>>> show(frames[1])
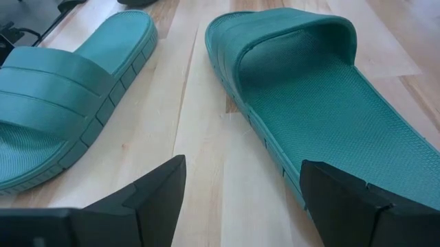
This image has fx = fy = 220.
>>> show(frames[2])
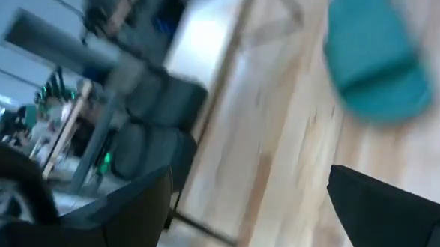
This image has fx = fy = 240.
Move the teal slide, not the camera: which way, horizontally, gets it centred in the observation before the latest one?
right

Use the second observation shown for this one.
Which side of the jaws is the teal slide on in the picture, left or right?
right

